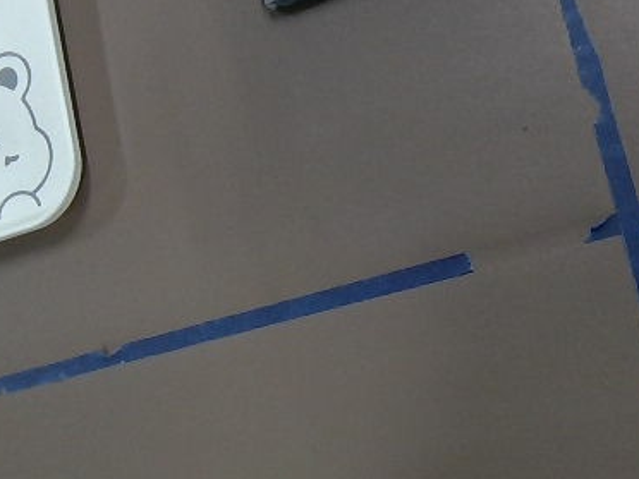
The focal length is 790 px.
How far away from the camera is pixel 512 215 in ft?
1.154

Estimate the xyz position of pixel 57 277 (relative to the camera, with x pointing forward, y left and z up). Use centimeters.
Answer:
(43.6, 13.8, -2.0)

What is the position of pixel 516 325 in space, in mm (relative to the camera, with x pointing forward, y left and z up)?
(347, -87, -38)

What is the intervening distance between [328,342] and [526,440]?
102 mm

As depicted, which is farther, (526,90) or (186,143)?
(186,143)

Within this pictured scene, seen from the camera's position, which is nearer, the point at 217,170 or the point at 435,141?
the point at 435,141

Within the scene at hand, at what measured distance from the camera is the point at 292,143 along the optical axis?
1.295 ft

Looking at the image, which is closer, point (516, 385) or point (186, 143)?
point (516, 385)

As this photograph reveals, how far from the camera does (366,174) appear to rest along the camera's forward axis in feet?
1.243

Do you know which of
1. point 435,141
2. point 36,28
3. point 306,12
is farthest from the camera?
point 36,28

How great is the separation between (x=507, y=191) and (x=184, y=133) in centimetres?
16.9

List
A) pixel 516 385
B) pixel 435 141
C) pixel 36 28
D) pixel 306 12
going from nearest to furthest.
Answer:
pixel 516 385
pixel 435 141
pixel 306 12
pixel 36 28

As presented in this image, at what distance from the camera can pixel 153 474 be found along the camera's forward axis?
1.325ft

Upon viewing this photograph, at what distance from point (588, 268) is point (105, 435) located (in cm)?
25.6

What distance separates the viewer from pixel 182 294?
0.408 metres

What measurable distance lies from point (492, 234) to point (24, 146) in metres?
0.259

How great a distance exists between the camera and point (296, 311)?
0.385m

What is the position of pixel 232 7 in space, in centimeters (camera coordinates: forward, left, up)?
(41.4, 4.3, 11.8)

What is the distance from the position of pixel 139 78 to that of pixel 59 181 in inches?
2.74

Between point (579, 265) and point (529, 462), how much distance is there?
89mm

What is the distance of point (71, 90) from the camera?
0.445 meters

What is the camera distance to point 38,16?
45.4 centimetres

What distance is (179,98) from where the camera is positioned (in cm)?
42.0
